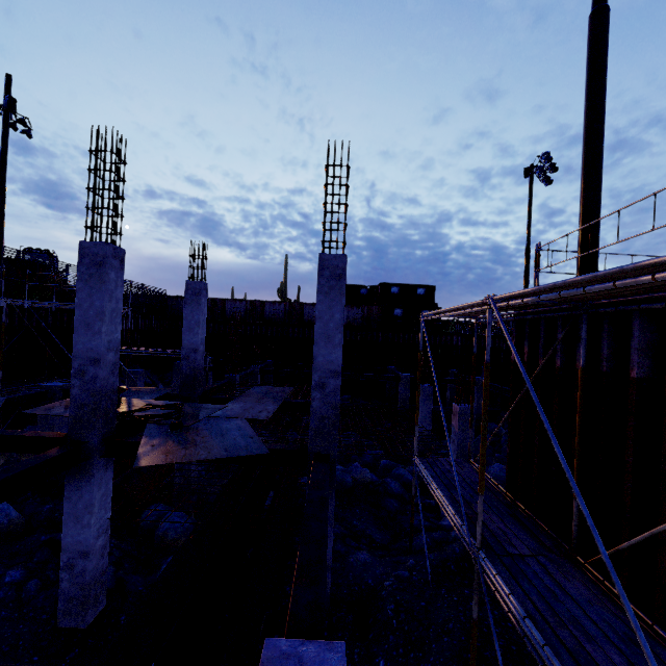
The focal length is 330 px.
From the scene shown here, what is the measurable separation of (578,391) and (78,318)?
9.51 meters

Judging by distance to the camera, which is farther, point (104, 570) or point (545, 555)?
point (104, 570)

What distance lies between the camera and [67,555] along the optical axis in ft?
22.6

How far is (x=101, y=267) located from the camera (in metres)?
6.94

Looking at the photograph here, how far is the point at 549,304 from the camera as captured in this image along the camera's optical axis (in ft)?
17.1

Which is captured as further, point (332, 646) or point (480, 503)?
point (480, 503)

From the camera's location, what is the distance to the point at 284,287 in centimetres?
4547

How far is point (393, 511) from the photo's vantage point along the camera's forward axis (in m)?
12.0

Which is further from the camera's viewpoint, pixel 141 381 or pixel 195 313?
pixel 141 381

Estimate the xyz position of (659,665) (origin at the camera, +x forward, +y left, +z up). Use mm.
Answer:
(3479, -3408, -3473)

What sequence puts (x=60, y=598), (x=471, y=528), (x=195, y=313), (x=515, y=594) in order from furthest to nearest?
(x=195, y=313) → (x=60, y=598) → (x=471, y=528) → (x=515, y=594)

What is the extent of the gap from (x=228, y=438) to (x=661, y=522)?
7175 millimetres

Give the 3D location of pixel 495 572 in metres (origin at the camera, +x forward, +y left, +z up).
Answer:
(4.63, -2.27, -3.34)

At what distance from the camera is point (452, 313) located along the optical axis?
6.82m

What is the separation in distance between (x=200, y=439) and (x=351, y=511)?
6.73m

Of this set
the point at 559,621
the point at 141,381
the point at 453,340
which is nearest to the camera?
the point at 559,621

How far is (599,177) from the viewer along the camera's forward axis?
6.41 meters

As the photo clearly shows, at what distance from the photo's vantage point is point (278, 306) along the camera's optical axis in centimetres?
3406

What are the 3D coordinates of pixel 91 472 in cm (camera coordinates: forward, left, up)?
(691, 502, -290)

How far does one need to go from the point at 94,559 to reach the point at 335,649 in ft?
23.8

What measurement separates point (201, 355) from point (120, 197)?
6.19 metres

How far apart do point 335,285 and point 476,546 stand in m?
5.14

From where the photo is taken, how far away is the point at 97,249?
6.94 meters
